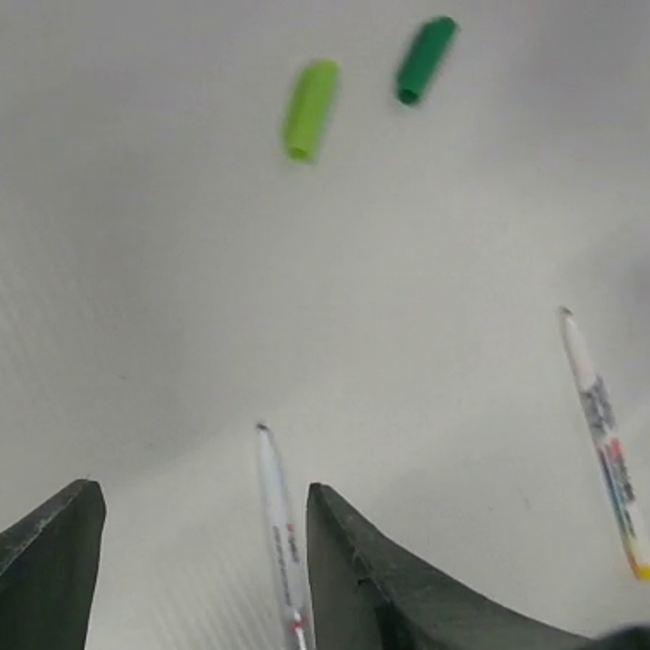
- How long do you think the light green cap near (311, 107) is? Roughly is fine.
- about 4cm
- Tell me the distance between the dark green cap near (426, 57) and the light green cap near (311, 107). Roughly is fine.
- about 6cm
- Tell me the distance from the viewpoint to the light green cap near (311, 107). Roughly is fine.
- about 27cm
